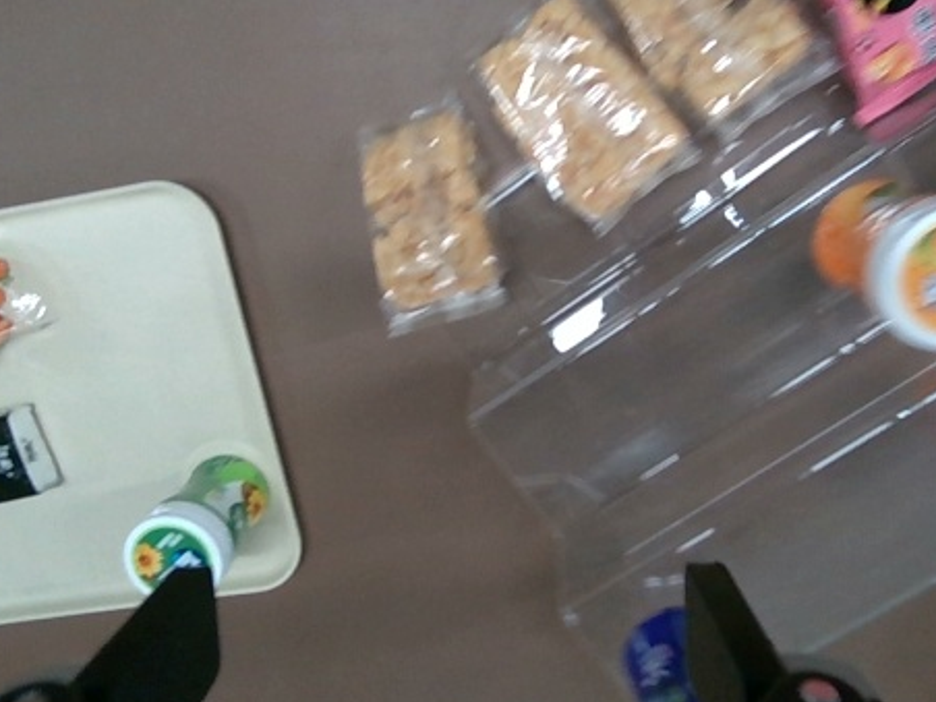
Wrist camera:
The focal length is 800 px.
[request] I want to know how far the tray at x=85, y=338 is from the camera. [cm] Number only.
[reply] 48.8
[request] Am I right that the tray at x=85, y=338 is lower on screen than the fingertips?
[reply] no
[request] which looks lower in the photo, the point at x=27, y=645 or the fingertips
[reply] the point at x=27, y=645
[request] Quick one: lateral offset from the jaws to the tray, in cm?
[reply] left by 25.2
